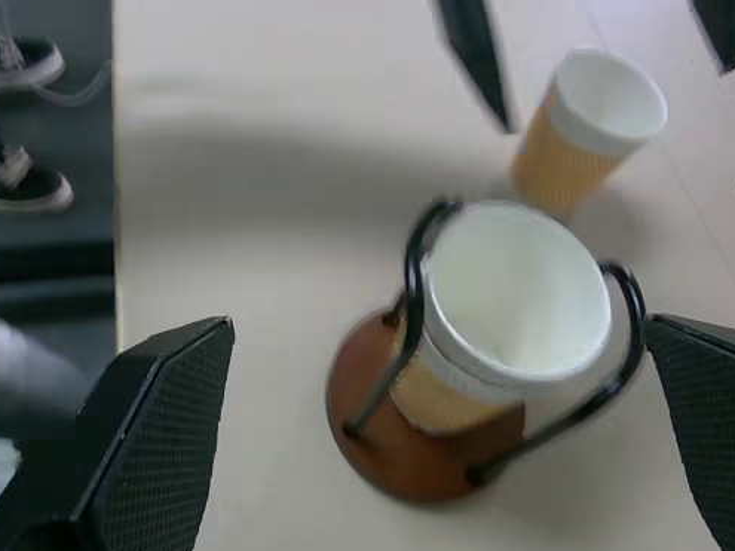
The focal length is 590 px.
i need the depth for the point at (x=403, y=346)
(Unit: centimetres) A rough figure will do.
20 cm
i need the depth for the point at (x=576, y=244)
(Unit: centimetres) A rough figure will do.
23 cm
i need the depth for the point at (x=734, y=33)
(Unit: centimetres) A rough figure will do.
19 cm
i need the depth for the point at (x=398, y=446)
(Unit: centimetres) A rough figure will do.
28 cm
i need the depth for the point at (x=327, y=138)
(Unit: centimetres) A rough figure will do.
39 cm
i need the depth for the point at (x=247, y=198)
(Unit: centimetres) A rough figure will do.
35 cm
